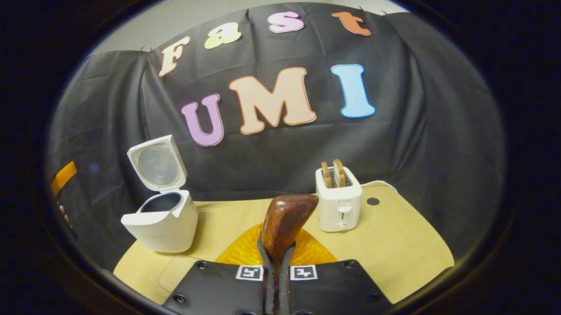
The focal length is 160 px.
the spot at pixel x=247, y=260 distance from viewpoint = 74 millimetres
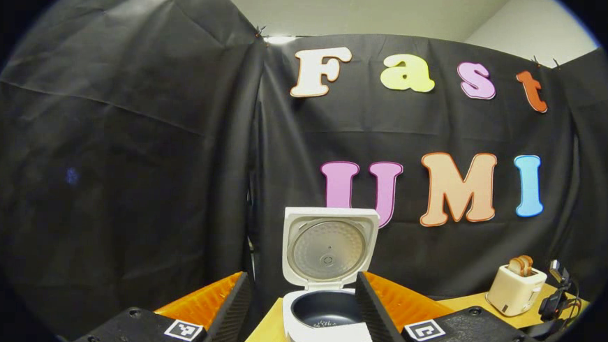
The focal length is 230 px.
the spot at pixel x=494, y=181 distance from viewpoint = 625 millimetres
